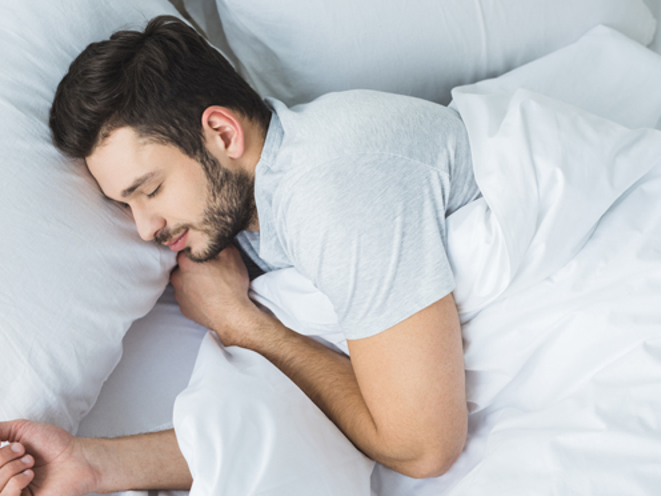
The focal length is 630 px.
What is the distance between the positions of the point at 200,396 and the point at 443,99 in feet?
2.48

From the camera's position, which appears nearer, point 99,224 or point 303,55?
point 99,224

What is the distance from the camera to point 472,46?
1.17 meters

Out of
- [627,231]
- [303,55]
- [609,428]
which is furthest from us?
[303,55]

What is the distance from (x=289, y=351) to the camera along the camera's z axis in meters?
1.03

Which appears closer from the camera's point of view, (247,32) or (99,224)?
(99,224)

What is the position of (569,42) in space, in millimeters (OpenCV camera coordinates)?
(453, -390, 1239)

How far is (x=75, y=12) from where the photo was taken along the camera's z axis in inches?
37.5

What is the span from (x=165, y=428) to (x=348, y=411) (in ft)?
0.91

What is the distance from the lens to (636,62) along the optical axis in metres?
1.17

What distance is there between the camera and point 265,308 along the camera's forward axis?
3.66 feet

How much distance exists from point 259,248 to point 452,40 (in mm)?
506

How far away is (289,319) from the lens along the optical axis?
1.04 m

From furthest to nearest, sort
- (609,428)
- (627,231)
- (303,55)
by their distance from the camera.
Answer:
(303,55) > (627,231) > (609,428)

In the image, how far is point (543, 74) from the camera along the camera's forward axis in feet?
3.84

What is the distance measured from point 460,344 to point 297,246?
0.26 m

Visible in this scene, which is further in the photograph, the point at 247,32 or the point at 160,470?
the point at 247,32

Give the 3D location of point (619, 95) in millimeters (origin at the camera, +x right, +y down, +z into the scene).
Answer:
(508, -269, 1154)

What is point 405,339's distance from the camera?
0.83m

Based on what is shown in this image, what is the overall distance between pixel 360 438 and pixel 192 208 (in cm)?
42

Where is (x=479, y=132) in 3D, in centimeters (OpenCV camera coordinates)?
(21, -16, 92)

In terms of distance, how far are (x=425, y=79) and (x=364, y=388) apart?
0.60 meters

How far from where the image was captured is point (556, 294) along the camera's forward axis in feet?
2.86
